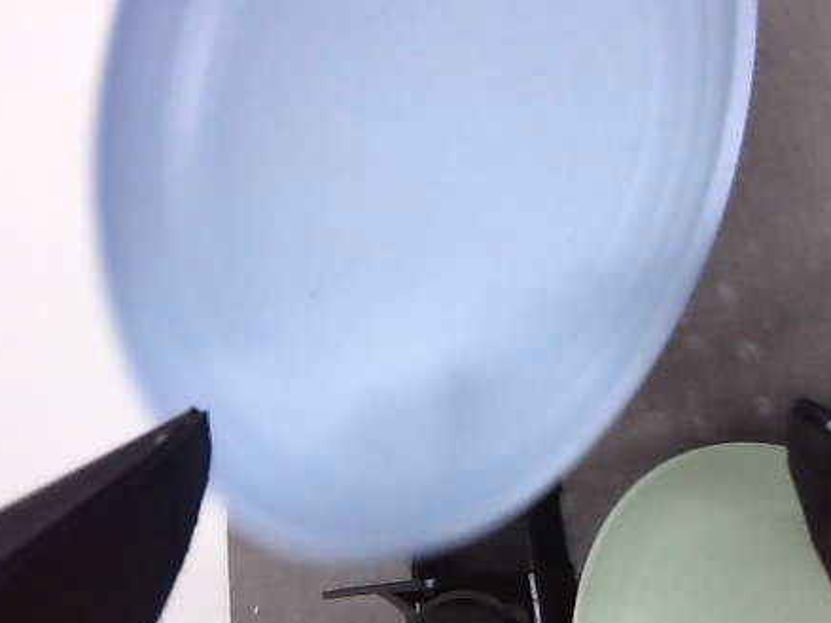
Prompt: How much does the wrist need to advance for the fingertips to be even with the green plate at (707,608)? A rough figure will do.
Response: 6in more.

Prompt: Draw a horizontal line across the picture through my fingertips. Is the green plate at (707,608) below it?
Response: Yes.

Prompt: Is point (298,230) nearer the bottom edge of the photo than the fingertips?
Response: No.

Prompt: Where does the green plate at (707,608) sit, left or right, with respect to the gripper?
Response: Easy: right.

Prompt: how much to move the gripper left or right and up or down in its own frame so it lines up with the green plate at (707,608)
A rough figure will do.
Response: It's 3in to the right and 7in down in the gripper's frame.

